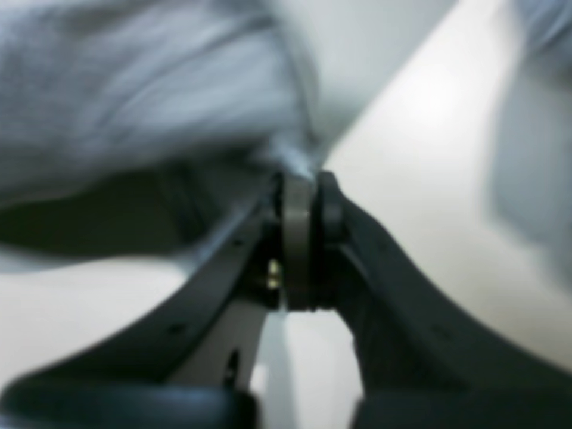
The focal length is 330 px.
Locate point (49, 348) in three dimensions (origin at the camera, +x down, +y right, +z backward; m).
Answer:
(0.087, -0.153, -0.220)

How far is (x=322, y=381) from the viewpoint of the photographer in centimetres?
19.5

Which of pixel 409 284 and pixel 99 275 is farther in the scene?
pixel 99 275

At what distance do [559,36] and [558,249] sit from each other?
0.386 feet

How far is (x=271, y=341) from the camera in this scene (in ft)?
0.656

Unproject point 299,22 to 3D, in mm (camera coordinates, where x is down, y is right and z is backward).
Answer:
(-118, 9, -201)

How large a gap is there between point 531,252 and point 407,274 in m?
0.159

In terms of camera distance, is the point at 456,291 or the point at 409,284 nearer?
the point at 409,284

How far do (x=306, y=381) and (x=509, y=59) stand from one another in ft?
0.736

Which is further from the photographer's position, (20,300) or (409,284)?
(20,300)

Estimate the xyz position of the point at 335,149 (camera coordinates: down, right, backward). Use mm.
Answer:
(-39, 30, -196)

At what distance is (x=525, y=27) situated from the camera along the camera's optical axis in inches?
7.03

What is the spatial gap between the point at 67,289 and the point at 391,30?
0.257 m

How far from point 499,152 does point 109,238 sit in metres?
0.233

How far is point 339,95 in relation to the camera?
19.6cm

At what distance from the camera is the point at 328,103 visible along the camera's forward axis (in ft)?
0.646

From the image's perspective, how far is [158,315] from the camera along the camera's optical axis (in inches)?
2.44

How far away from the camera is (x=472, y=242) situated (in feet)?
0.602

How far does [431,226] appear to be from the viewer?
18.7cm

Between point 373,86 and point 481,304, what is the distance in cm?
14.3

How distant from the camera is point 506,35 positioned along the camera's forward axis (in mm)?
180
